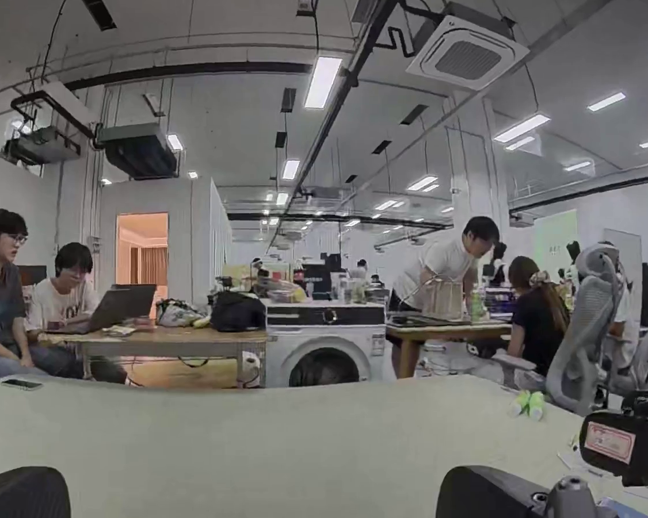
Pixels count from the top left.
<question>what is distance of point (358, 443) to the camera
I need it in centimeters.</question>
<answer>69.5 cm from the camera.</answer>
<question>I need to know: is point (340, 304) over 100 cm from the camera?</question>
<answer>Yes.</answer>
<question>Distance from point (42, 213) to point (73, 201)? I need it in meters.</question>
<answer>Best guess: 0.650 m.</answer>
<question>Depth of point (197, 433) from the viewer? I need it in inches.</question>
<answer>26.6 in, roughly.</answer>
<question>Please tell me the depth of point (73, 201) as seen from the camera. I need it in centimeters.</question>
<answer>Its depth is about 485.4 cm.</answer>
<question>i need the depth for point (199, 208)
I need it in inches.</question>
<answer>Roughly 240.9 in.</answer>
